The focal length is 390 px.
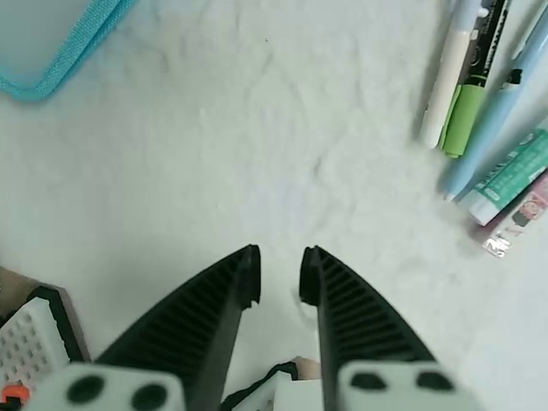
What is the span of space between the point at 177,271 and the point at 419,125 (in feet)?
0.577

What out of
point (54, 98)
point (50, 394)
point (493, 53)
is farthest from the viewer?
point (54, 98)

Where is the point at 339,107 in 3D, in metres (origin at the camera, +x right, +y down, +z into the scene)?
(0.038, -0.057, 0.225)

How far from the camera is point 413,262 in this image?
0.241 metres

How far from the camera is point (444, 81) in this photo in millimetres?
206

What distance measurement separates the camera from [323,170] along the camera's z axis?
233 mm

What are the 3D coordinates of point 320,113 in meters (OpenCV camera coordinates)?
(0.027, -0.054, 0.226)

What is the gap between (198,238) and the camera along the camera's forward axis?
0.252 meters

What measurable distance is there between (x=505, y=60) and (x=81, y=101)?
9.61 inches

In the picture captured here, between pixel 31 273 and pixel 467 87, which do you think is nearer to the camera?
pixel 467 87

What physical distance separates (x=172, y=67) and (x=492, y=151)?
0.191m

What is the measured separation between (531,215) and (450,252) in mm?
48

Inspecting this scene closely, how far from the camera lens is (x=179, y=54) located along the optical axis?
22.8 centimetres

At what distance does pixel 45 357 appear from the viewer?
0.263m

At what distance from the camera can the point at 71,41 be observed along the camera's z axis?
0.228 meters

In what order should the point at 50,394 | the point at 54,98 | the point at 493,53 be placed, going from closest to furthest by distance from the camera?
the point at 50,394 → the point at 493,53 → the point at 54,98

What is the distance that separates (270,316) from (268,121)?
0.415ft

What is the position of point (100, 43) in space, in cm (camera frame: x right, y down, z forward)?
(-10.2, -9.5, 23.2)

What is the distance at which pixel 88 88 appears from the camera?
0.781 feet

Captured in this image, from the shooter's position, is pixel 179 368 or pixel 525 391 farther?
pixel 525 391

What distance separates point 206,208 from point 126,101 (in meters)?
0.080

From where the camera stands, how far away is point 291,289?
254mm
